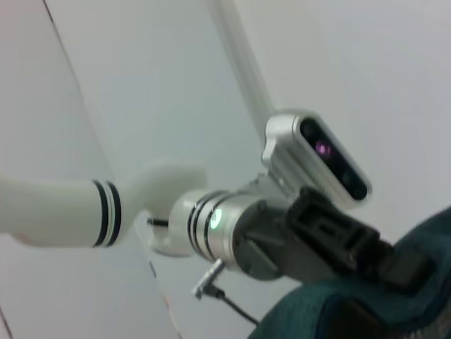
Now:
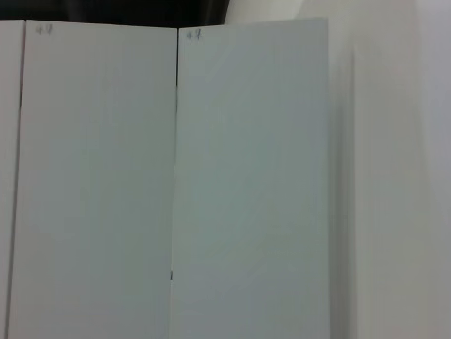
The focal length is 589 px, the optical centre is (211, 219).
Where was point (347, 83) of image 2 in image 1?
out of view
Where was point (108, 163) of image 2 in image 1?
[18, 110]
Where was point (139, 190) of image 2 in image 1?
[58, 124]
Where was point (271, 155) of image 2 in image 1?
[164, 43]
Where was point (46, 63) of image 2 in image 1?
out of view
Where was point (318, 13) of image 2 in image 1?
out of view
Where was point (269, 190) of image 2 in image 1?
[175, 75]
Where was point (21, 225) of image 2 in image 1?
out of view
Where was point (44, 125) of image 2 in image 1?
out of view
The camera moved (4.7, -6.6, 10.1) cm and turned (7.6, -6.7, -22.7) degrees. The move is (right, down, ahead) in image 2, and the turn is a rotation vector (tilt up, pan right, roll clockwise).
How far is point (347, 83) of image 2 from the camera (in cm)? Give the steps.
In image 1: out of view, so can't triangulate
Estimated depth ≈ 128.7 cm
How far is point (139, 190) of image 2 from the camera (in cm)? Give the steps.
In image 1: (58, 124)
Lens distortion: small
Without the rotation = (58, 124) rotated by (-7.6, 6.7, 22.7) degrees = (161, 166)
Disparity in y = 166 - 190 = -24 px
Pixels from centre = 166 - 219 = -53 px
Depth = (focal length · move down - pixels from centre · move ahead) / disparity = (589 · (-6.6) - (-53) · 10.1) / (-24) = (-3887.4 - (-535.3)) / (-24) = -3352.1 / (-24) = 139.7 cm
